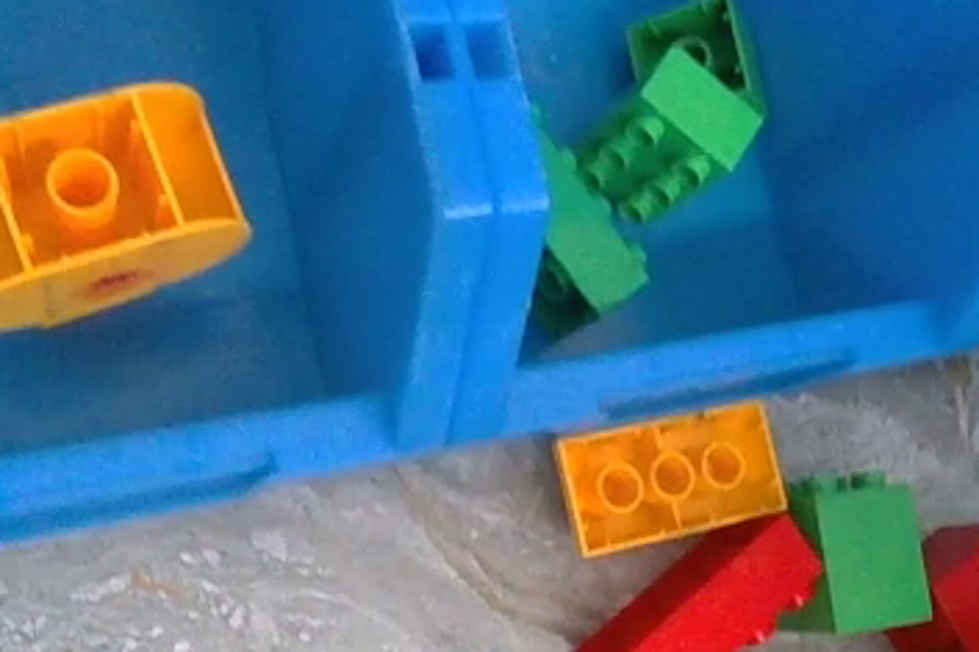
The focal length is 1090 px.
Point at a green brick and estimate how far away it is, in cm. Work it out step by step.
Pixel: (858, 520)
Opposite edges: (841, 479), (859, 631)
Size in pixels = sqrt((859 - 841)**2 + (631 - 479)**2) = 153 px
Actual size ~ 4.1 cm
Depth = focal length * actual size / size in pixels = 1090 * 4.1 / 153 = 29.2 cm
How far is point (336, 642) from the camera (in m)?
0.288
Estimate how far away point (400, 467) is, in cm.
30.0
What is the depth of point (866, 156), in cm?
30.3
